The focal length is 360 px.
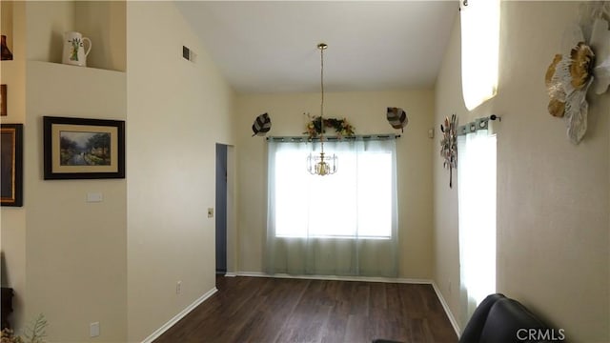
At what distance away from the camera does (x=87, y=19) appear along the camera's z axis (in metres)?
3.28

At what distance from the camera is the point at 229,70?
5.22m

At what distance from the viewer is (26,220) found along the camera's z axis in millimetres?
2801

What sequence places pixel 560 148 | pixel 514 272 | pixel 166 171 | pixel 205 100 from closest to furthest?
pixel 560 148 < pixel 514 272 < pixel 166 171 < pixel 205 100

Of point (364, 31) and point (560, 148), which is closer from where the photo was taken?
point (560, 148)

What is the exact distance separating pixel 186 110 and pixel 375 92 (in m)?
2.84

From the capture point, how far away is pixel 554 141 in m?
1.66

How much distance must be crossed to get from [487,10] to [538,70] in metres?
1.09

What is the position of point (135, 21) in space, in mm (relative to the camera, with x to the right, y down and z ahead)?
(-1557, -1382, 3340)

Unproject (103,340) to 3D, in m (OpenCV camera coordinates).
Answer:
(-1.75, 1.47, 3.15)

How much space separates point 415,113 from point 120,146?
4.05 metres

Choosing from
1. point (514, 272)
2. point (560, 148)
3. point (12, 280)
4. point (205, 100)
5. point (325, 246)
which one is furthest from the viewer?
point (325, 246)

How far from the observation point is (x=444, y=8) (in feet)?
12.3

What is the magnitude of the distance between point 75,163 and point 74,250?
28.4 inches

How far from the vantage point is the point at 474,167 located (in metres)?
2.94

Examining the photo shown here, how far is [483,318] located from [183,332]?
2.98 m

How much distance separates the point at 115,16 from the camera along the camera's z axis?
10.6 feet

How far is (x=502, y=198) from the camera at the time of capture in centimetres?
236

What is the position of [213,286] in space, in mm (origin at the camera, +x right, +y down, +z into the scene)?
(-1279, 1613, 5098)

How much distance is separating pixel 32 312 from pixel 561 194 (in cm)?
363

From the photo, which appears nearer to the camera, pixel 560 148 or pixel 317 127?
pixel 560 148

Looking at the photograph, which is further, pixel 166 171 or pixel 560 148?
pixel 166 171

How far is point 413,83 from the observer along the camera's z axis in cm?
531
